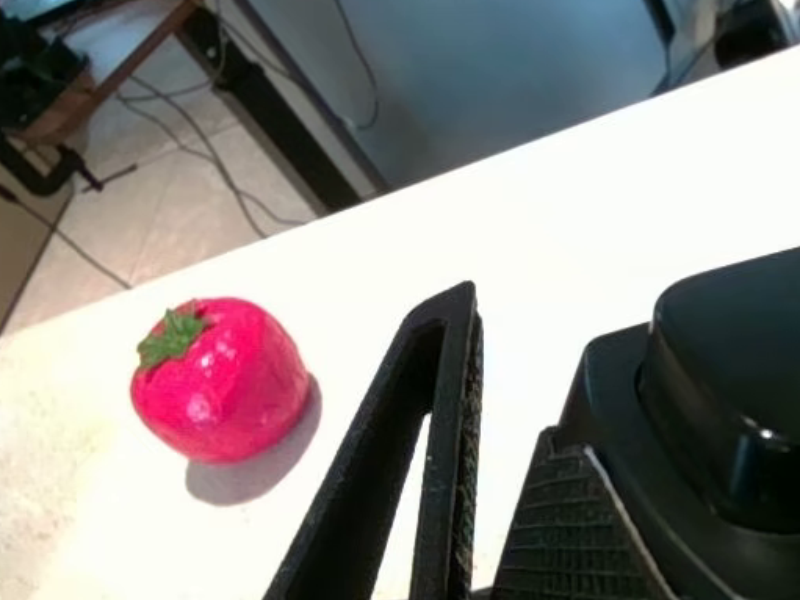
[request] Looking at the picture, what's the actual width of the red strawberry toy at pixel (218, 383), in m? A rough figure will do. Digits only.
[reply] 0.08
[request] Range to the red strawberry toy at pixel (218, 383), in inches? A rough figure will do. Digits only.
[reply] 18
